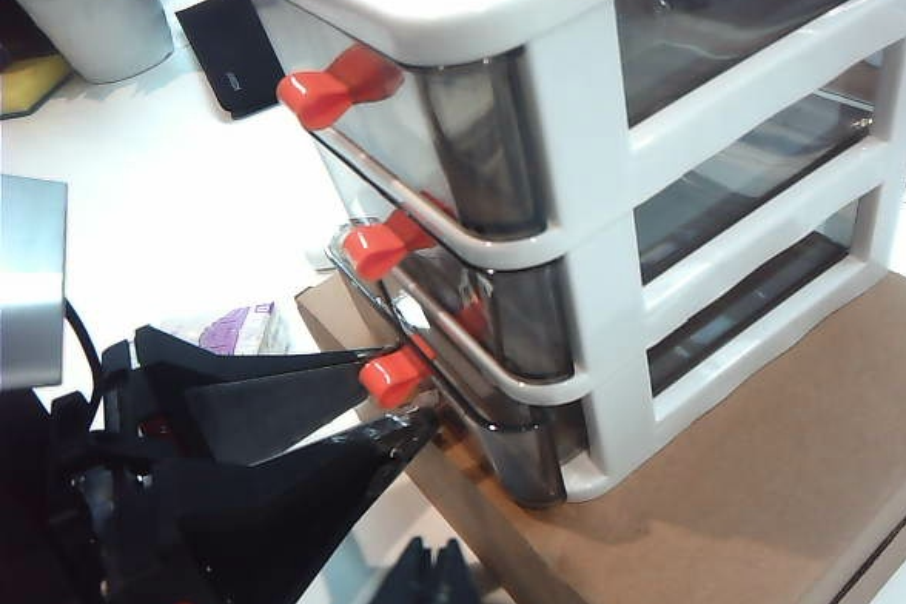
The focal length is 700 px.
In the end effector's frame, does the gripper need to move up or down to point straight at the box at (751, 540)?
Move the gripper down.
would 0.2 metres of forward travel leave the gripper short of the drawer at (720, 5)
no
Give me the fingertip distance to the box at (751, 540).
My estimate: 13.4 centimetres.
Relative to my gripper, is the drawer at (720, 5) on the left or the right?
That's right.
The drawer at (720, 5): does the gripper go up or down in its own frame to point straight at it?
Shift up.
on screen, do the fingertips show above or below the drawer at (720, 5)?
In the image, the fingertips are below the drawer at (720, 5).
